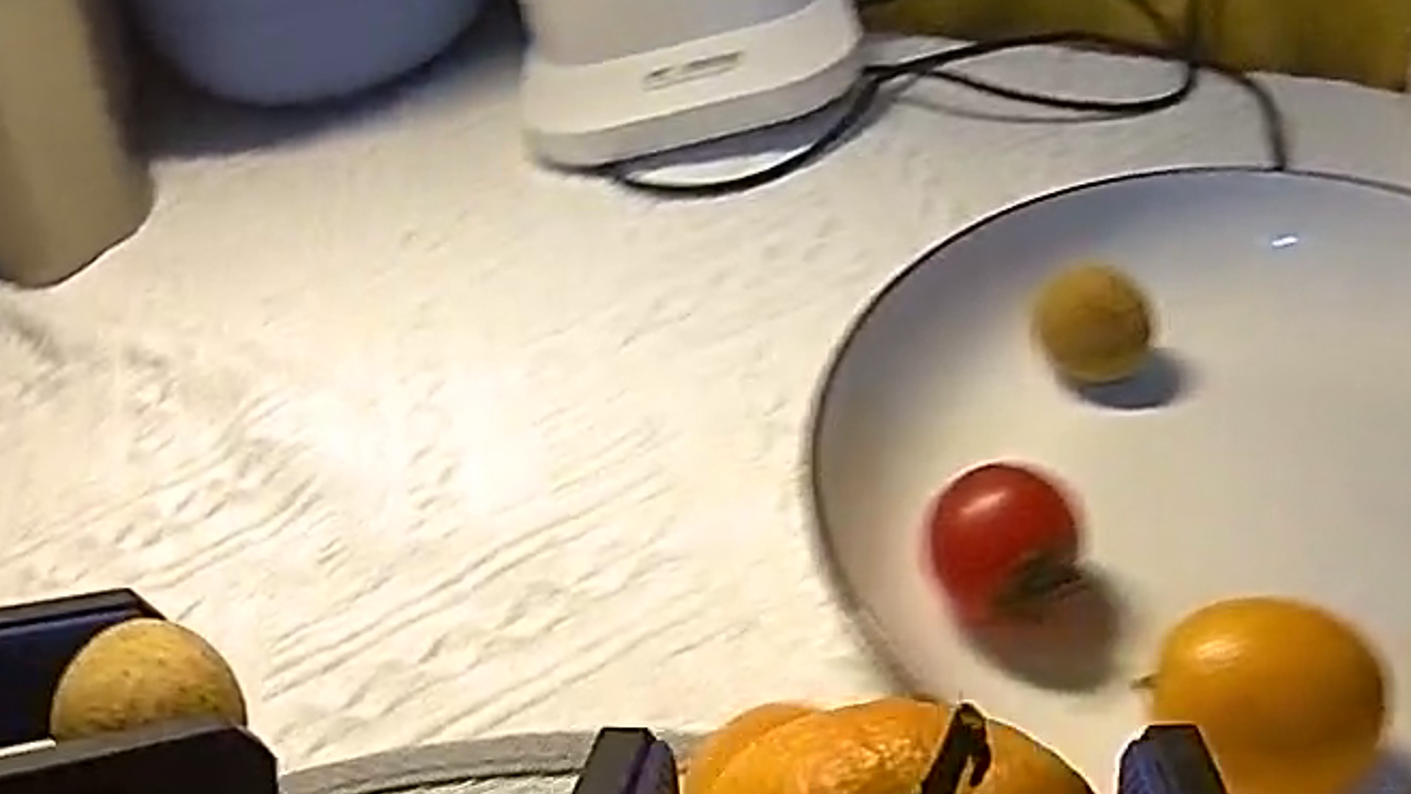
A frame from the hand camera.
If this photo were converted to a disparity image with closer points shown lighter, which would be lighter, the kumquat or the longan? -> the kumquat
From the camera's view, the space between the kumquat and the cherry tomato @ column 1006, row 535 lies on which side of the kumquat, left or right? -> left
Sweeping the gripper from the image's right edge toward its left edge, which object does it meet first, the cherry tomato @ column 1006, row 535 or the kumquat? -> the kumquat
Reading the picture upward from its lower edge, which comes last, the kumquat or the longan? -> the longan
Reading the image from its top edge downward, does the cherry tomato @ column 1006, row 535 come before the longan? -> no
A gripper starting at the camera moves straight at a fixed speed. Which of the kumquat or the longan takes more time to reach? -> the longan
